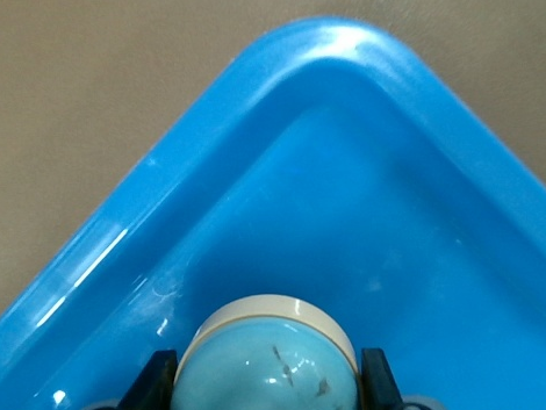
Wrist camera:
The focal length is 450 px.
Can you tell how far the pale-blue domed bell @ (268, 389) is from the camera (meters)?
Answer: Around 0.120 m
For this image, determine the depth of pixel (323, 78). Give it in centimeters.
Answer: Around 14.1 cm
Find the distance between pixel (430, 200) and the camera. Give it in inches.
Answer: Around 6.3 in
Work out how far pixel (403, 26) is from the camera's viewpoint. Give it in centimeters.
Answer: Around 16.0 cm
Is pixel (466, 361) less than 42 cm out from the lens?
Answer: Yes
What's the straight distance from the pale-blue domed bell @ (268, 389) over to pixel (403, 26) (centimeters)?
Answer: Around 13.1 cm
